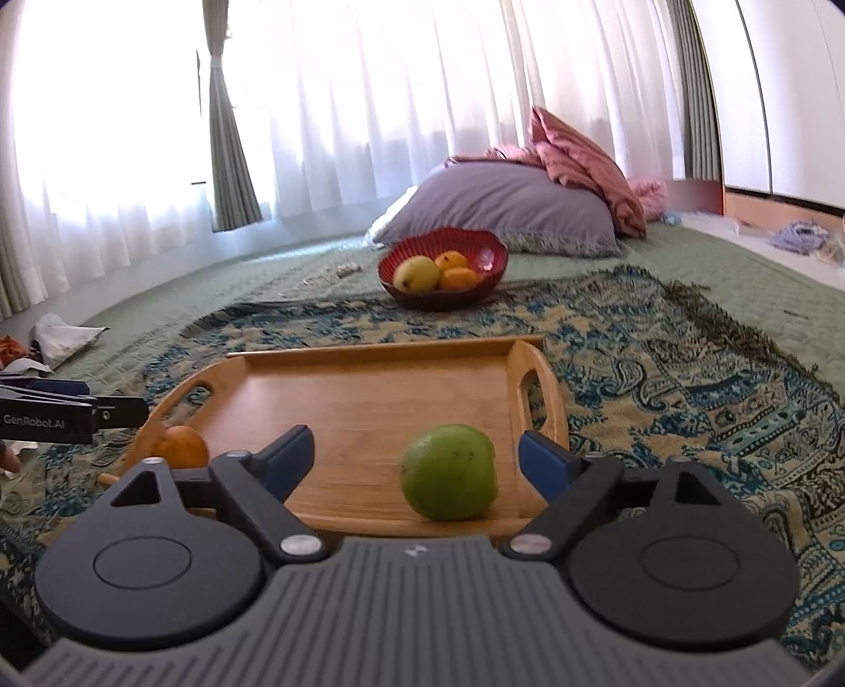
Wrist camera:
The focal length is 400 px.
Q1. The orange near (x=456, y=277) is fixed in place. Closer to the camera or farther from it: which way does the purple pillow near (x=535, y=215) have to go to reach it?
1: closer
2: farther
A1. 1

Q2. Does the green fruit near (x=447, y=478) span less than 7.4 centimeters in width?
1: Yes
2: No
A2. 1

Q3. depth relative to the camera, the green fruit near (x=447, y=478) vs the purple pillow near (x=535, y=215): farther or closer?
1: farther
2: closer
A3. 2

